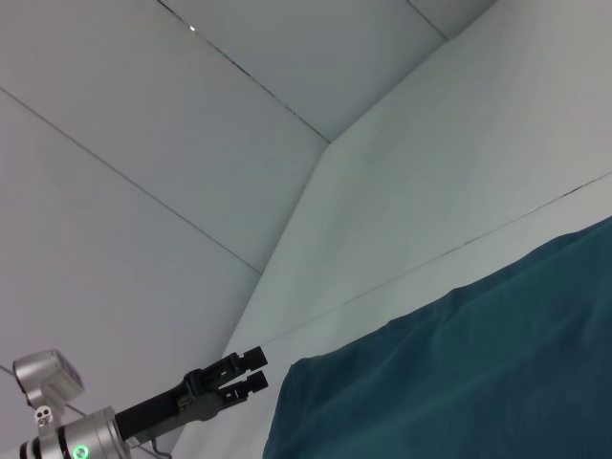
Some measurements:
Between pixel (x=61, y=48) and the cloth at (x=459, y=383), the distance is 97.9 cm.
Between pixel (x=592, y=167) and pixel (x=97, y=228), the distance is 81.1 cm.
Between pixel (x=358, y=18) and pixel (x=193, y=442), the distance is 78.7 cm.
Between pixel (x=190, y=29) and pixel (x=207, y=75), the distance is 10.5 cm.
